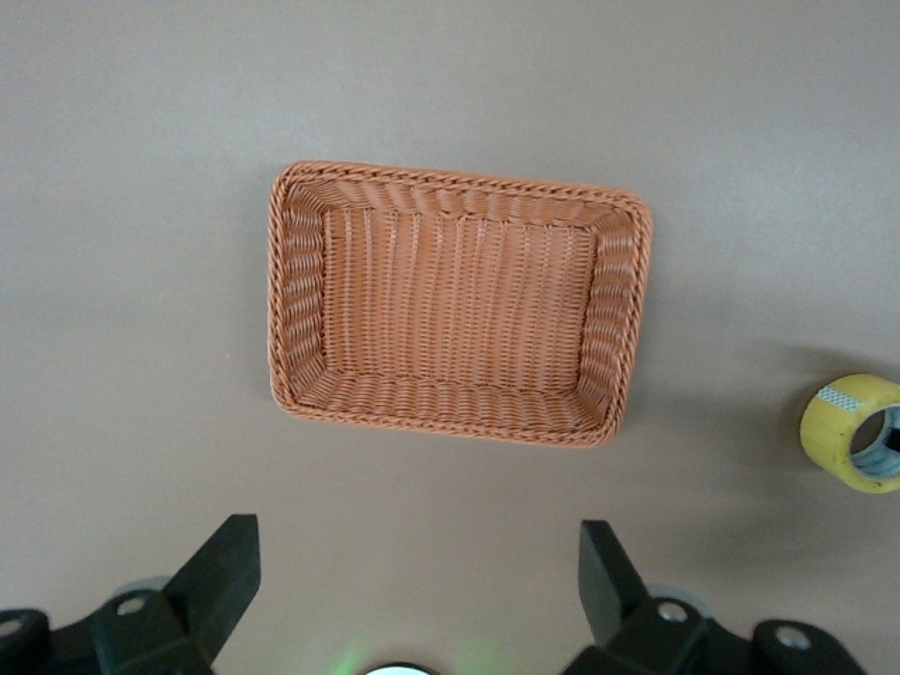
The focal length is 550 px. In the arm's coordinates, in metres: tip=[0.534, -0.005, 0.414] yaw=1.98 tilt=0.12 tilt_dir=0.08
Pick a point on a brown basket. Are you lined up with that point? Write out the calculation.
Brown basket: at (454, 303)
Where the gripper would land: (460, 322)
Gap right in the image ≈ -0.005 m
Gap up in the image ≈ 0.021 m
Image right, in the arm's axes = (cos(yaw), sin(yaw)) = (cos(1.98), sin(1.98)) = (-0.398, 0.917)
Image up, in the arm's axes = (-sin(yaw), cos(yaw)) = (-0.917, -0.398)
Move = gap right × image right + gap up × image up = -0.005 × (-0.398, 0.917) + 0.021 × (-0.917, -0.398) = (-0.017, -0.013) m
New position = tip + move = (0.534, -0.005) + (-0.017, -0.013) = (0.517, -0.018) m
Distance to move = √((-0.017)² + (-0.013)²) = 0.021 m
Lined up (within 0.02 m)? 0.021 ≥ 0.02, so no
